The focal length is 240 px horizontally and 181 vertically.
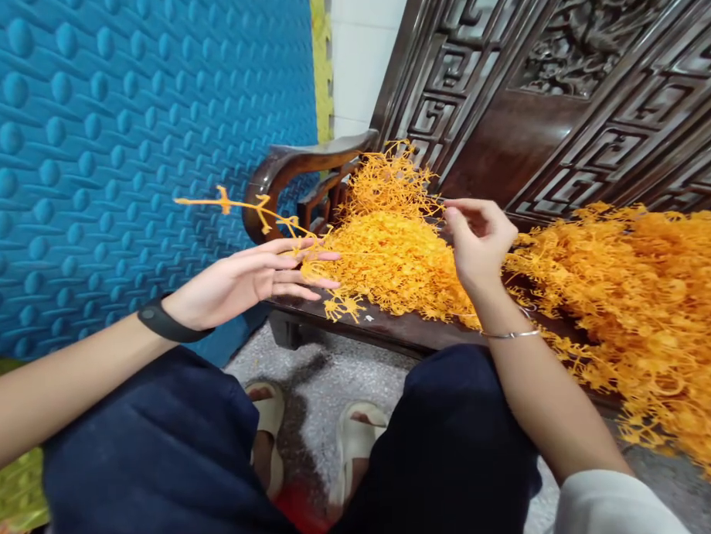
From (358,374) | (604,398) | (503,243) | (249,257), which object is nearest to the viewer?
(249,257)

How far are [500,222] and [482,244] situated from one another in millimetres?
33

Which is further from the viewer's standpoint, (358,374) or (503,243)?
(358,374)

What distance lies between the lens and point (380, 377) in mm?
640

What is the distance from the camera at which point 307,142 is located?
20.76 inches

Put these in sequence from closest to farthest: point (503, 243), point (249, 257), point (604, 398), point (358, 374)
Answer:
point (249, 257) → point (503, 243) → point (604, 398) → point (358, 374)

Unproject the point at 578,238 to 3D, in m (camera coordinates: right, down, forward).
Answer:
(0.396, -0.067, 0.470)

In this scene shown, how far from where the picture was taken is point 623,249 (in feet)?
1.499

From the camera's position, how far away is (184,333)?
0.172 m

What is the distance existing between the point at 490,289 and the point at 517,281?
1.105 feet

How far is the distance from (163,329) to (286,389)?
0.533m

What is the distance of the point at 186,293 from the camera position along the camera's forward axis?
16.1 cm

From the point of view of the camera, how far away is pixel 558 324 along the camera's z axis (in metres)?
0.466

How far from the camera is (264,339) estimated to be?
0.657 m

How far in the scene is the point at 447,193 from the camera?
65.8 centimetres

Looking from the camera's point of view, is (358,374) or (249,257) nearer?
(249,257)

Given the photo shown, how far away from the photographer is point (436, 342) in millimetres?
390

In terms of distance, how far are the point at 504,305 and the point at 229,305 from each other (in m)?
0.257

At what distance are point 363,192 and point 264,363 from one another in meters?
0.602

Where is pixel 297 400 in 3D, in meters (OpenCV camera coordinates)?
(-0.139, 0.419, 0.559)

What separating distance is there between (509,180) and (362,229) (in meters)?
0.420

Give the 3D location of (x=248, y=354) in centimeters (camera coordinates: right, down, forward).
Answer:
(-28.4, 30.4, 61.7)
